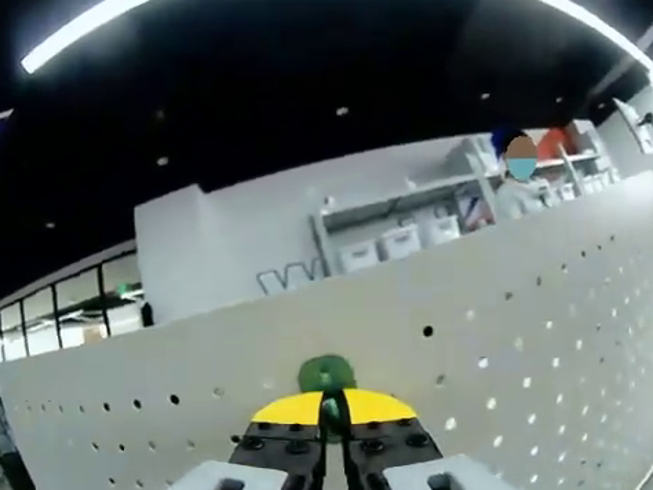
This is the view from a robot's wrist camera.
What's the depth of the green hook located at 324,377 in this frame (metres)?
0.11 m.
What's the depth of point 226,197 in this frame (metres)?
2.81 m.
What's the depth of the white pegboard located at 543,344 in this frame (metres)?
0.12 m.
